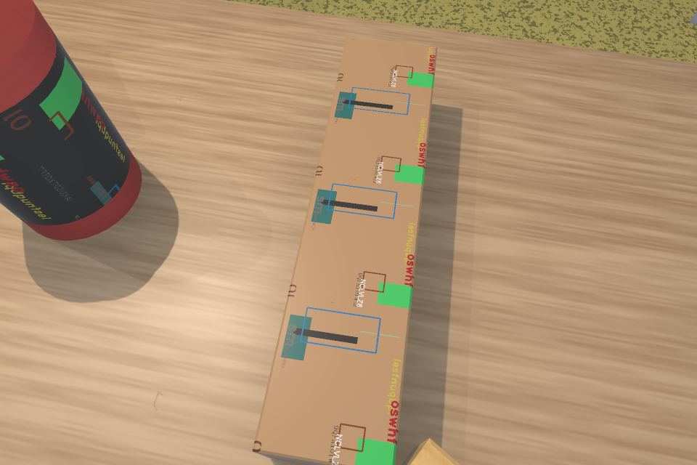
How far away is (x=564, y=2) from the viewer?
4.722 ft

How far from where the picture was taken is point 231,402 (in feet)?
0.64

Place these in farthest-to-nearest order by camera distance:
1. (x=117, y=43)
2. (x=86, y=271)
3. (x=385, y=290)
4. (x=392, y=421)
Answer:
(x=117, y=43)
(x=86, y=271)
(x=385, y=290)
(x=392, y=421)

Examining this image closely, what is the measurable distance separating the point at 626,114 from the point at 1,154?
0.956 ft

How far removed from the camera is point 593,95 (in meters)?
0.27

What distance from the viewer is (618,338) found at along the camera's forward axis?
206 millimetres

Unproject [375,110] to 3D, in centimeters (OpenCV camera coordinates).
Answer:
(1.2, -5.4, 21.5)

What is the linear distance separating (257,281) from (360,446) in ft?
0.30

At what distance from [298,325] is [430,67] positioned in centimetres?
13.6

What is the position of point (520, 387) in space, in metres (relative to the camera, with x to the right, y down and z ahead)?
(0.070, 0.063, 0.197)

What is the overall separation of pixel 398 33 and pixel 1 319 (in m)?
0.26

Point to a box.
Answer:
(354, 268)

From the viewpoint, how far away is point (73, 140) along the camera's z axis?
188 mm

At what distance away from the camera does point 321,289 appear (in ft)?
0.57

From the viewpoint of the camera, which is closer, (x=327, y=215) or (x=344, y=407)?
(x=344, y=407)

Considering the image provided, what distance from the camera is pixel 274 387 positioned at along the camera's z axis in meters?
0.16

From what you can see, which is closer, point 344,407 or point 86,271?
point 344,407

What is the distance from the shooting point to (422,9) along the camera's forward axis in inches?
56.12
